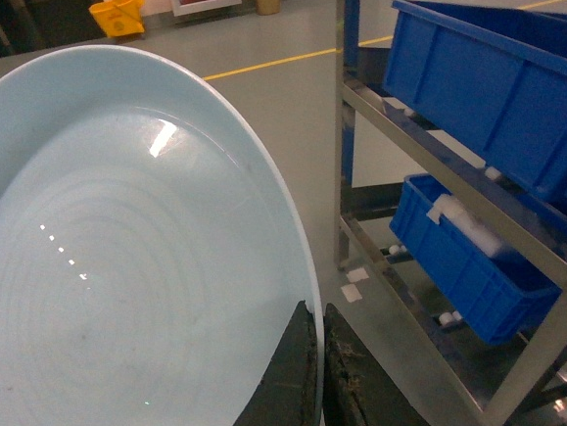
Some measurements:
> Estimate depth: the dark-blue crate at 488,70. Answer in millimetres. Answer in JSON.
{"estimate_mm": 599}
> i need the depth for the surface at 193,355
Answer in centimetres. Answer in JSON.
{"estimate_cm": 11.7}
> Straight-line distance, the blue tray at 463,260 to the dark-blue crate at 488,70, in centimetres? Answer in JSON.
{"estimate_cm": 43.2}
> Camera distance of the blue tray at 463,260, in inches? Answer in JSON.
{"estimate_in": 34.2}
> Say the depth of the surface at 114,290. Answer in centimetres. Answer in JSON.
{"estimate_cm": 13.2}
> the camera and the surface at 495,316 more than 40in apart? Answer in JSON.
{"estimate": false}
